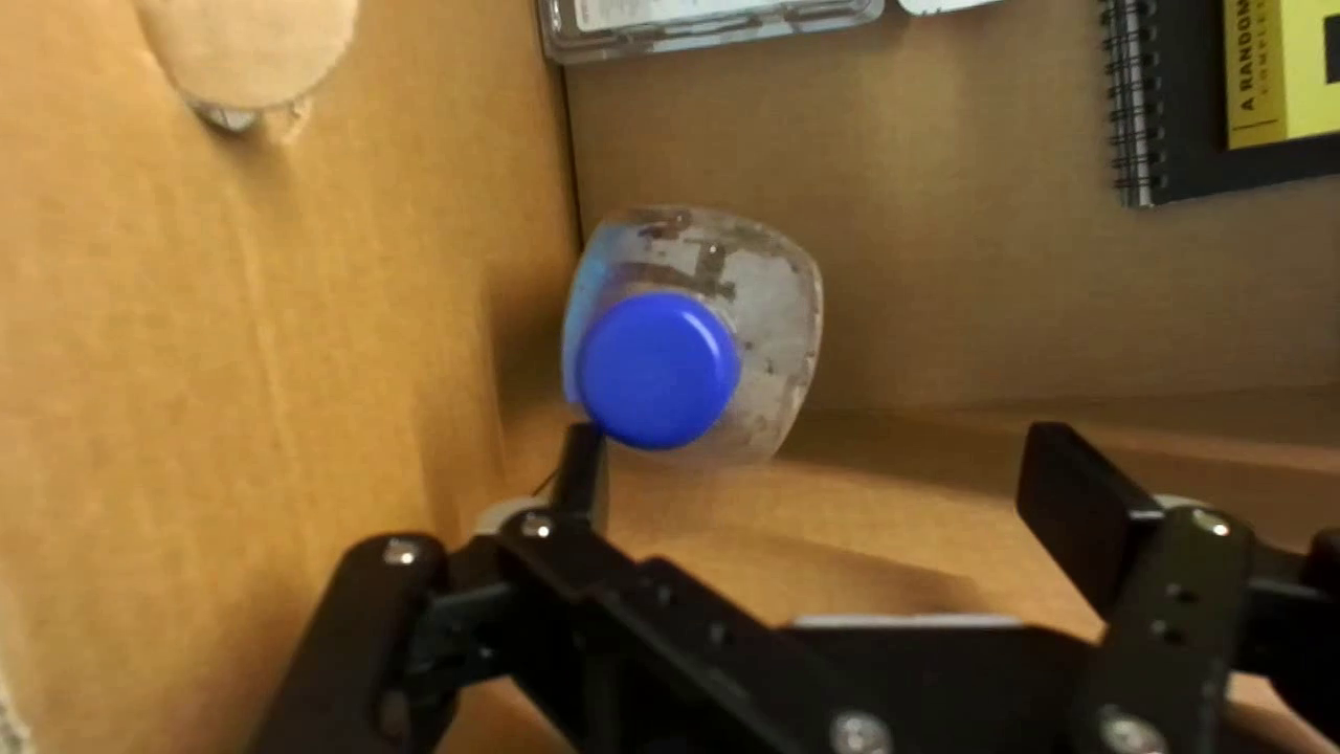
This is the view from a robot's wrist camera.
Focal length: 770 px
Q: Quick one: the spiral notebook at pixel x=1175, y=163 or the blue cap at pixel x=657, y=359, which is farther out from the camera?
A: It would be the spiral notebook.
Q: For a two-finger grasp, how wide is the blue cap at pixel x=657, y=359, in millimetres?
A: That'd be about 30 mm.
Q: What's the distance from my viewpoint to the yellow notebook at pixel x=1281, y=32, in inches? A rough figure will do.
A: About 9 in.
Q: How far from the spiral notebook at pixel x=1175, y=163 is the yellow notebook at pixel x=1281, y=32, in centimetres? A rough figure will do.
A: Around 5 cm.
